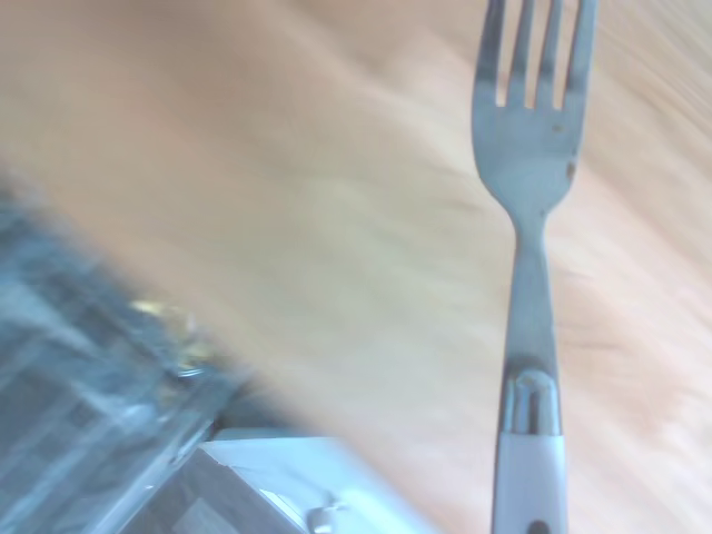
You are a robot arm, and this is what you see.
What's the depth to pixel <285, 154> (cm)? Just the number.
34.8

Please compute the straight-line distance between pixel <40, 30> and pixel <457, 180>. Give it in cm. Just the number.
22.3

Say the depth of pixel <457, 180>. Give it in cm. Just the number.
35.5

Distance of pixel <674, 205> relative to pixel <354, 323> (cm)? Just the number.
19.4

Given 80 cm, is pixel <695, 324> nearer the camera than that?
Yep

Guess how far pixel <40, 30> is from the lens. Give it in cm. Just the number.
33.3

